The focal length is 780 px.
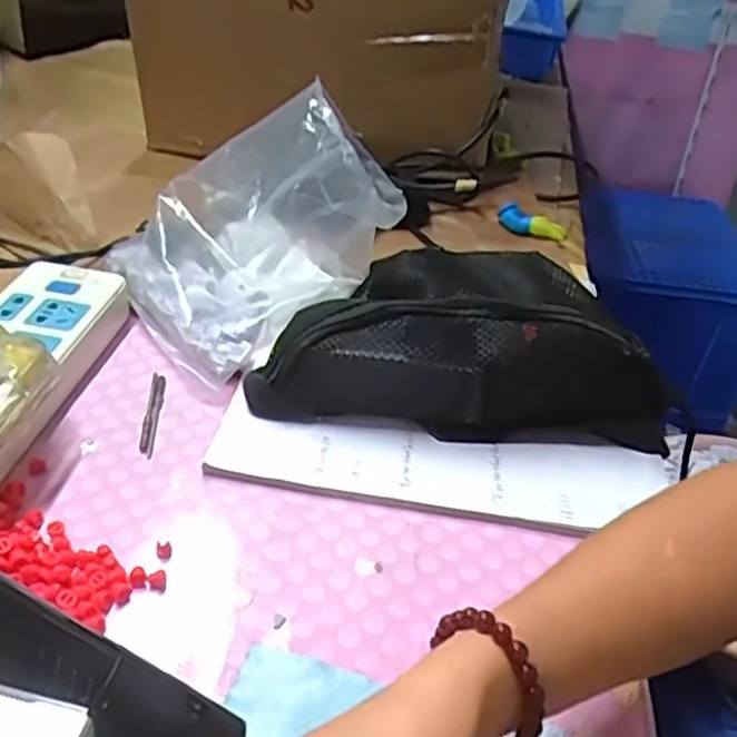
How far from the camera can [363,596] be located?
1.384 feet

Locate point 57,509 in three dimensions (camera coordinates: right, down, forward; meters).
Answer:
(-0.182, 0.082, 0.458)

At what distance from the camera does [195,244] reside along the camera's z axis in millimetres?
673

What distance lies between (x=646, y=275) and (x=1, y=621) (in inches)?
63.66

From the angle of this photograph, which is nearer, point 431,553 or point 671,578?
point 671,578

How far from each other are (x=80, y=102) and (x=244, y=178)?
2.345 ft

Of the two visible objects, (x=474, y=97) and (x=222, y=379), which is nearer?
(x=222, y=379)

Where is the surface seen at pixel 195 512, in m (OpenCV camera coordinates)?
(-0.102, 0.085, 0.462)

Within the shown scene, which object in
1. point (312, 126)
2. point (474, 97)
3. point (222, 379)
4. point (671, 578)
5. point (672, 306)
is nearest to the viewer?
point (671, 578)

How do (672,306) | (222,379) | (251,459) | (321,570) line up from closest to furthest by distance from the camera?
(321,570) → (251,459) → (222,379) → (672,306)

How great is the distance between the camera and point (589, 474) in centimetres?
51.0

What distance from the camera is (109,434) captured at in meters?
0.515

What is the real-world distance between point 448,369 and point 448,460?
0.199ft

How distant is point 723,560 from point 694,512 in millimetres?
24

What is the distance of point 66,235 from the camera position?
0.722m

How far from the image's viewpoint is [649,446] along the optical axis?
1.752 feet

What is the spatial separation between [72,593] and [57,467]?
0.365ft

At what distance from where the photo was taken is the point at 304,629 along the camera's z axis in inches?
15.90

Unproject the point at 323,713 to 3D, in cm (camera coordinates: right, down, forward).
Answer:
(-2.1, 16.1, 36.6)

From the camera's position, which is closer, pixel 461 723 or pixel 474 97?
pixel 461 723

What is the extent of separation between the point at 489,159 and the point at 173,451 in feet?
2.255

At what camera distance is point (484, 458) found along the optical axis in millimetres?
519

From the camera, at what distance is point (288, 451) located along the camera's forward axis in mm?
512
